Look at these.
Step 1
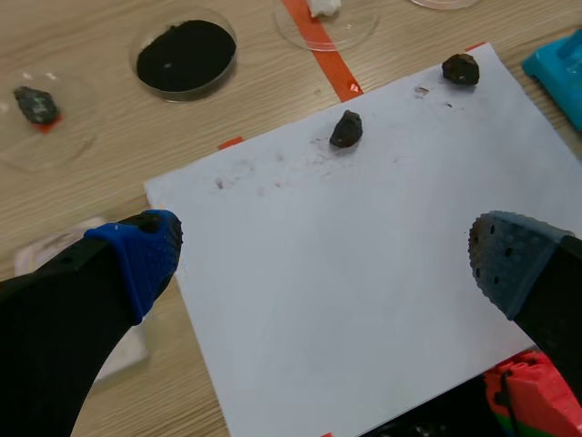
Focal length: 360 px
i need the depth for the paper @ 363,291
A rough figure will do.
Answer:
23 cm
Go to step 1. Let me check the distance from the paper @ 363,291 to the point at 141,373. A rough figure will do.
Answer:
15 cm
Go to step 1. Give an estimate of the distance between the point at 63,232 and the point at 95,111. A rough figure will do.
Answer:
11 cm
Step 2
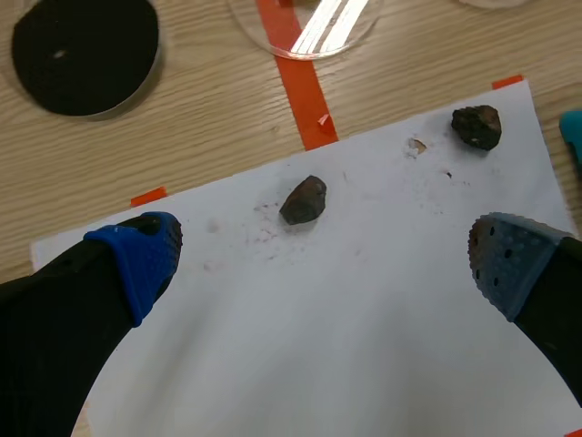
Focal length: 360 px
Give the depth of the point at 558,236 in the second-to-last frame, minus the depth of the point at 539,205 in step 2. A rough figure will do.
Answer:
-13 cm
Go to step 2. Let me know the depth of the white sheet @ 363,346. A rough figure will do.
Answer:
20 cm
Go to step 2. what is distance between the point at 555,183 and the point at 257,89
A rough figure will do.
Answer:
18 cm
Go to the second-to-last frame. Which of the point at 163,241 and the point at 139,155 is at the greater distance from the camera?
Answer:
the point at 139,155
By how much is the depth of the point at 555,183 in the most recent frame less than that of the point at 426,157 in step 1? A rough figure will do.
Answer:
6 cm
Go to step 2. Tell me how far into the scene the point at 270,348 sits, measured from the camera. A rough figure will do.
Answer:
20 cm
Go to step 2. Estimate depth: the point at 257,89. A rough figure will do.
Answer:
20 cm
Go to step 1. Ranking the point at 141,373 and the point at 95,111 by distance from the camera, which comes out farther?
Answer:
the point at 95,111
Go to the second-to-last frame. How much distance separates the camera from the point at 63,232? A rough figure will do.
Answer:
24 cm
